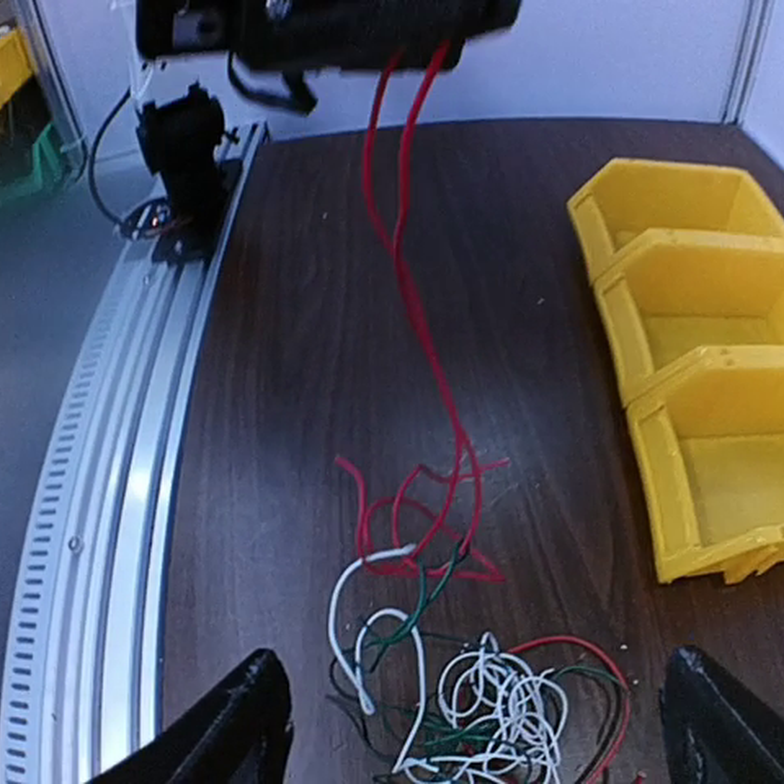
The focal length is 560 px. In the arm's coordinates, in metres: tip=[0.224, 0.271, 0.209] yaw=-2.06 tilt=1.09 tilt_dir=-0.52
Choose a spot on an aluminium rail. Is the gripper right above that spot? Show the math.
Aluminium rail: at (100, 490)
Spot straight below the gripper: (461, 736)
Error right in the image ≈ -0.262 m
Error up in the image ≈ 0.141 m
Image right, in the arm's axes = (cos(yaw), sin(yaw)) = (cos(-2.06), sin(-2.06)) = (-0.470, -0.883)
Image up, in the arm's axes = (-sin(yaw), cos(yaw)) = (0.883, -0.470)
Move = error right × image right + error up × image up = -0.262 × (-0.470, -0.883) + 0.141 × (0.883, -0.470) = (0.248, 0.165) m
New position = tip + move = (0.224, 0.271) + (0.248, 0.165) = (0.472, 0.436) m
Length of the move = √(0.248² + 0.165²) = 0.298 m
Lined up (within 0.02 m)? 0.298 ≥ 0.02, so no
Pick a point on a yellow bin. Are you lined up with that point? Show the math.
Yellow bin: at (753, 392)
Spot straight below the gripper: (461, 736)
Error right in the image ≈ 0.190 m
Error up in the image ≈ 0.186 m
Image right, in the arm's axes = (cos(yaw), sin(yaw)) = (cos(-2.06), sin(-2.06)) = (-0.470, -0.883)
Image up, in the arm's axes = (-sin(yaw), cos(yaw)) = (0.883, -0.470)
Move = error right × image right + error up × image up = 0.190 × (-0.470, -0.883) + 0.186 × (0.883, -0.470) = (0.075, -0.255) m
New position = tip + move = (0.224, 0.271) + (0.075, -0.255) = (0.299, 0.016) m
Length of the move = √(0.075² + (-0.255)²) = 0.266 m
Lined up (within 0.02 m)? 0.266 ≥ 0.02, so no
